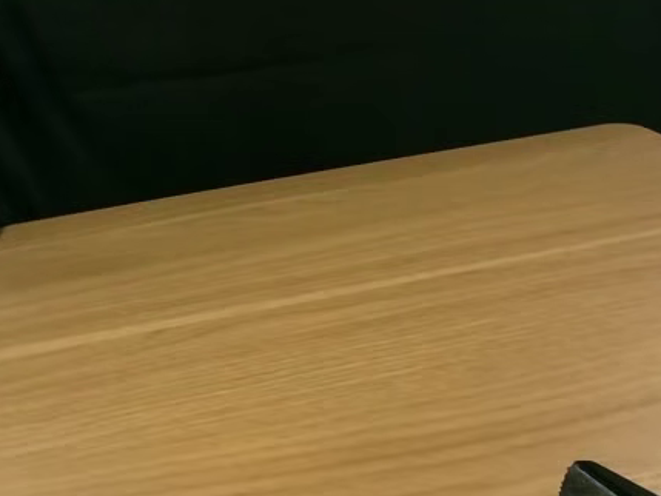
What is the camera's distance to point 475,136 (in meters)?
0.80

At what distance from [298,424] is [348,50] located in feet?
1.70

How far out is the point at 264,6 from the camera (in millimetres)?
678

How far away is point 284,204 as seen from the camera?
570mm

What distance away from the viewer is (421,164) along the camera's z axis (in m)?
0.63

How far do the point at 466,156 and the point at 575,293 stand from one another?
0.26 meters

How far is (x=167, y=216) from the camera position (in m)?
0.57

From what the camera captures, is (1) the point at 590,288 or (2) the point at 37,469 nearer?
(2) the point at 37,469

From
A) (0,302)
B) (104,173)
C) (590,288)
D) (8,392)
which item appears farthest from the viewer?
(104,173)

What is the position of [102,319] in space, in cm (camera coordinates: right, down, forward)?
(-16.5, 5.2, 41.8)

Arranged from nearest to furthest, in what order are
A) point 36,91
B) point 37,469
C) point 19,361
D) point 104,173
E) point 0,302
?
1. point 37,469
2. point 19,361
3. point 0,302
4. point 36,91
5. point 104,173

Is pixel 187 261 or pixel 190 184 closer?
pixel 187 261

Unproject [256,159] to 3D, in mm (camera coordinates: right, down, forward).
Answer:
(-94, -111, 754)

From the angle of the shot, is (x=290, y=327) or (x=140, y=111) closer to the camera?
(x=290, y=327)

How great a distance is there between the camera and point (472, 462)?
0.29 metres

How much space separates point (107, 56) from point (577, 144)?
0.52 metres

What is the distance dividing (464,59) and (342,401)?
54.4cm

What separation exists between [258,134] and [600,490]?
690mm

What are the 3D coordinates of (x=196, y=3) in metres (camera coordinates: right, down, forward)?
(-0.149, -0.271, 0.661)

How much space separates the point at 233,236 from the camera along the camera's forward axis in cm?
52.1

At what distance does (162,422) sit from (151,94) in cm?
47.9

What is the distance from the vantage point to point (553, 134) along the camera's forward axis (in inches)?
26.62

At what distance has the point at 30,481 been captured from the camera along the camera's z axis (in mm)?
289
